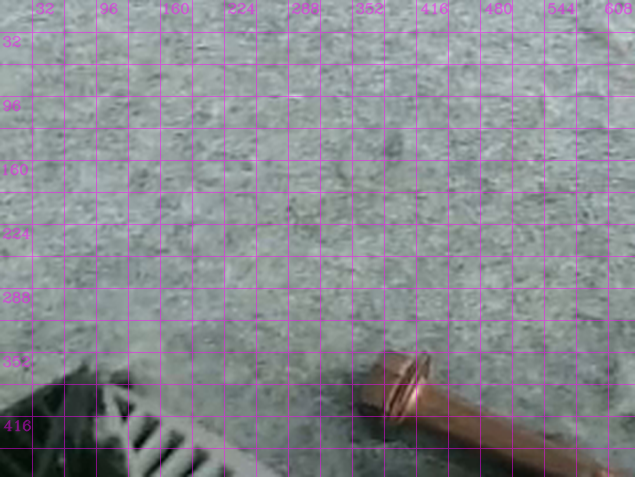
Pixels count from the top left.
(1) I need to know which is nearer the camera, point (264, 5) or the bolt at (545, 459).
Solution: the bolt at (545, 459)
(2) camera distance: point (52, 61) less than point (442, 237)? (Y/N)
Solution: N
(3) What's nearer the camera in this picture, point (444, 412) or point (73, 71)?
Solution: point (444, 412)
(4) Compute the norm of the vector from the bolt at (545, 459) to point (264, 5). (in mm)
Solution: around 179 millimeters
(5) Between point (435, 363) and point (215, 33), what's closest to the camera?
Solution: point (435, 363)
